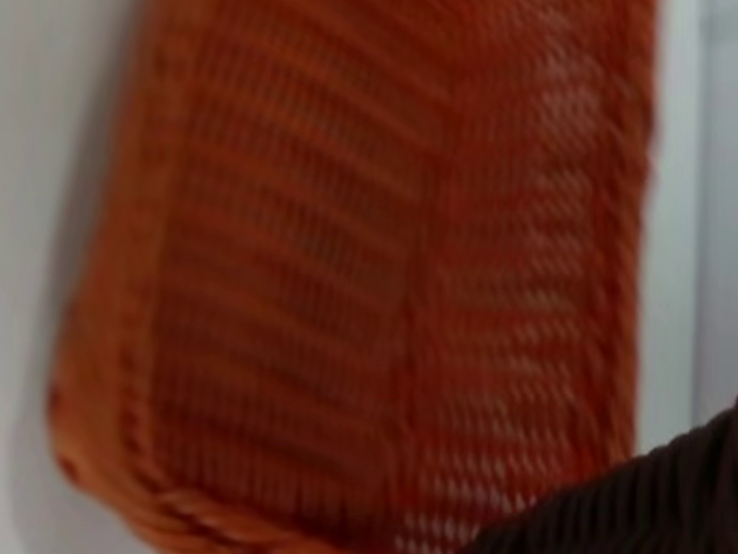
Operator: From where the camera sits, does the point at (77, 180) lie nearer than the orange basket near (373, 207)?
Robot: yes
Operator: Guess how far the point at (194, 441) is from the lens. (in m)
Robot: Around 0.377 m.
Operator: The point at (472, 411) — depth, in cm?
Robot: 43.5 cm.
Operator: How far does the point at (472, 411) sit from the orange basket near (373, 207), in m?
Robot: I get 0.090 m.
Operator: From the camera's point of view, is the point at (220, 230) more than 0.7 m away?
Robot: no
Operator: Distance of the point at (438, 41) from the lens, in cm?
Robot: The camera is 48.5 cm from the point at (438, 41).
